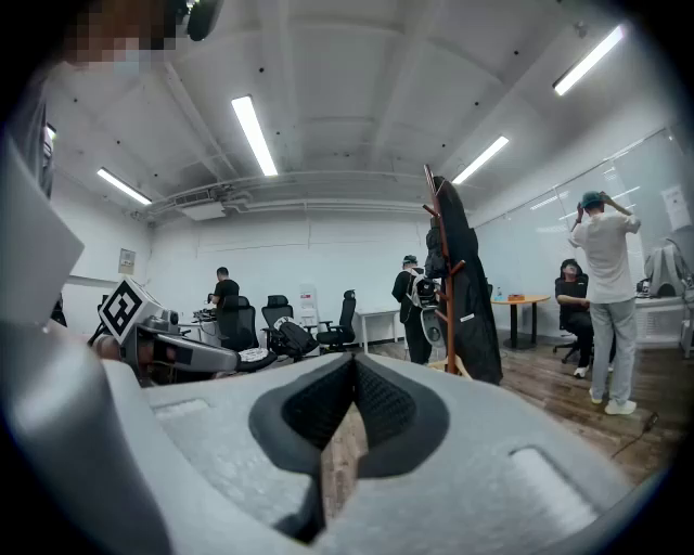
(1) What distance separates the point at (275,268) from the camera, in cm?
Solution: 319.4 centimeters from the camera.
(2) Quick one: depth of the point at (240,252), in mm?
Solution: Estimated at 3140 millimeters.
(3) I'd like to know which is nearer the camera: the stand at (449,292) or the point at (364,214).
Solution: The stand at (449,292), by the look of it.
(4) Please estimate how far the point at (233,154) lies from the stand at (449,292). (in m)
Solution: roughly 3.705 meters
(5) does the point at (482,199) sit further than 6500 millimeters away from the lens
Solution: Nope
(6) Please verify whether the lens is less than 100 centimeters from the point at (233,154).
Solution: Nope
